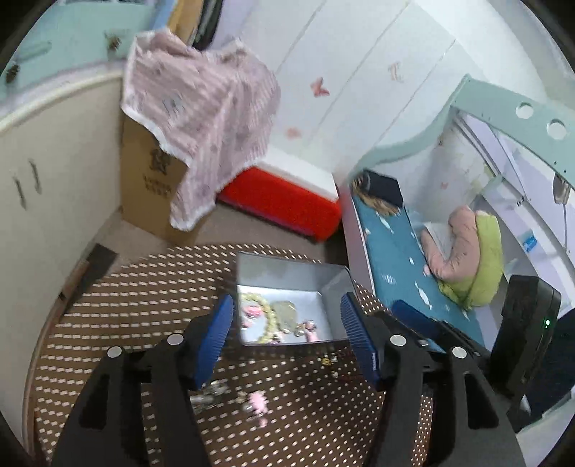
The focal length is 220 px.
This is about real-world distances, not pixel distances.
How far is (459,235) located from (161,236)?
1798 millimetres

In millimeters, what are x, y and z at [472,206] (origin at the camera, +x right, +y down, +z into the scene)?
(1727, -322, 1540)

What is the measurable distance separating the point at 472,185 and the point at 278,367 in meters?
2.12

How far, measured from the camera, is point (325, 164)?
1.51 metres

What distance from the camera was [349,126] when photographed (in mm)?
1294

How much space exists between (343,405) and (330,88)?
148.0 centimetres

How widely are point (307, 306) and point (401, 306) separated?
0.13m

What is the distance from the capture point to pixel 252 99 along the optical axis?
0.73 metres

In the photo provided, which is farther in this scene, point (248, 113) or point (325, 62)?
point (325, 62)

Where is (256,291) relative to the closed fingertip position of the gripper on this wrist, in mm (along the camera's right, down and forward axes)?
(-40, 28, 143)

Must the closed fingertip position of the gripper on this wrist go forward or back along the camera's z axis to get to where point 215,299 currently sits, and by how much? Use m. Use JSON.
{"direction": "forward", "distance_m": 0.112}

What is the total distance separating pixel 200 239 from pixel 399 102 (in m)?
1.52

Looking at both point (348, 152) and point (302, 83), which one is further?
point (348, 152)

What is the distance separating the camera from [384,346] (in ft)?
0.24

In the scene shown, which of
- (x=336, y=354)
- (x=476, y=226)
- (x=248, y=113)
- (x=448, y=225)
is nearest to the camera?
(x=336, y=354)

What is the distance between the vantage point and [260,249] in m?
0.33

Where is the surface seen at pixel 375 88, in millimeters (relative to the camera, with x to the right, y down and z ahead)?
(551, -965, 1082)

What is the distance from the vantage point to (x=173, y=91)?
538mm

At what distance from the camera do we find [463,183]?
1423mm

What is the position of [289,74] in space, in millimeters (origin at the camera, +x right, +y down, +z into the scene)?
(6, -1012, 1076)

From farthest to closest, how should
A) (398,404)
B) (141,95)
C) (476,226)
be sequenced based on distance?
(476,226) > (141,95) > (398,404)

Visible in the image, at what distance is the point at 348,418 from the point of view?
0.20 metres

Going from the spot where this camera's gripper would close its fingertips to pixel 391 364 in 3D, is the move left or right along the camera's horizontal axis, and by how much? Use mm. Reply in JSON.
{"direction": "right", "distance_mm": 38}

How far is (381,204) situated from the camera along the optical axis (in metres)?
1.34

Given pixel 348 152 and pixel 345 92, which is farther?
pixel 348 152

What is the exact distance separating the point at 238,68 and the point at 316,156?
2.692ft

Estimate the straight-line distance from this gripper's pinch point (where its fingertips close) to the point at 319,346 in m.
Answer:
0.11
